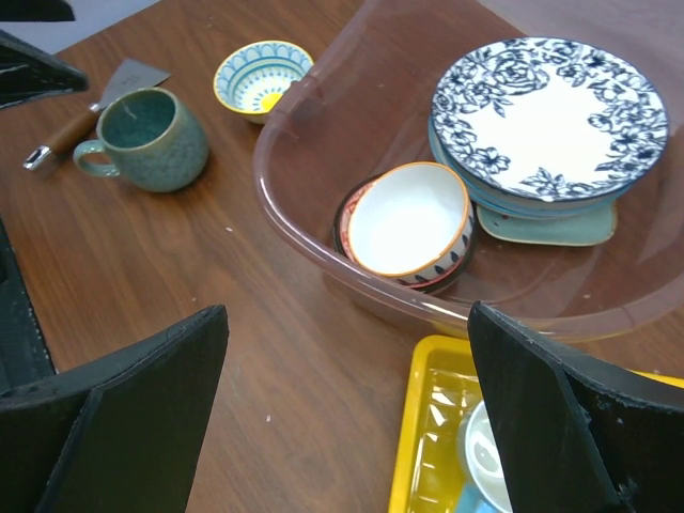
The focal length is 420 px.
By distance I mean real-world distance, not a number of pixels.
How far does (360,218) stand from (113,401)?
315 mm

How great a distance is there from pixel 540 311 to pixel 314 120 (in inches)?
10.93

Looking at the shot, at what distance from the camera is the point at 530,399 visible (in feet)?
0.321

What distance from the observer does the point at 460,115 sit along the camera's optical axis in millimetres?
426

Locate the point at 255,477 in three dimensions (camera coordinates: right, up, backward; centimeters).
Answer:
(-8.4, -19.0, -37.0)

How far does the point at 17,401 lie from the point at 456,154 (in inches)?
15.00

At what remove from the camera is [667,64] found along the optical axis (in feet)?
1.309

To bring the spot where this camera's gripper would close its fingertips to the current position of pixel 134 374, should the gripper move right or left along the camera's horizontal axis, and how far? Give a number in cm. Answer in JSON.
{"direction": "left", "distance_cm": 4.3}

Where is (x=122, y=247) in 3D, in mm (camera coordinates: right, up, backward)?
(-265, 18, -484)

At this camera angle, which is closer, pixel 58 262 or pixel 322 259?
pixel 322 259

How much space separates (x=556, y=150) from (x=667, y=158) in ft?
0.324

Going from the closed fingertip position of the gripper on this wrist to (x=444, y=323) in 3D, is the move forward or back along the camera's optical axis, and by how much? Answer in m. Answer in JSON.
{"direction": "forward", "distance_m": 0.107}

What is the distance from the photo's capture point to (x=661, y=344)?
15.08 inches

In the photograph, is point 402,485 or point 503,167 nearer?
point 402,485

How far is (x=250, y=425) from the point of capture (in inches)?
15.31

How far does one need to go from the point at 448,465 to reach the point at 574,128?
335mm

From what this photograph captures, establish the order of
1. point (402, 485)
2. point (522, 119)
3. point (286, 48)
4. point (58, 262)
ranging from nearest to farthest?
point (402, 485) → point (522, 119) → point (58, 262) → point (286, 48)

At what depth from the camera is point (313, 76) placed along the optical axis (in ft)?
1.134

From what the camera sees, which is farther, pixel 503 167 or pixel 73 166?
pixel 73 166

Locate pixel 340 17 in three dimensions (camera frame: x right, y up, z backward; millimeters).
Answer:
(-15, 362, -616)

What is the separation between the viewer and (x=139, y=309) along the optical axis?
17.69 inches

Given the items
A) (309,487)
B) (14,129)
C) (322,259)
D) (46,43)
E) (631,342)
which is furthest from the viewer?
(46,43)

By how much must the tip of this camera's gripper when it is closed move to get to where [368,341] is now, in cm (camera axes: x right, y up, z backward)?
(1.9, -5.9, -26.2)

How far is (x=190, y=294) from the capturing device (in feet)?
1.480

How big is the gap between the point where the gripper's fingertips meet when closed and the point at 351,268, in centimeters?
12.3

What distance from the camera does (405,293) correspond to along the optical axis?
26.2 cm

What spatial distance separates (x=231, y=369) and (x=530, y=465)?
0.357 meters
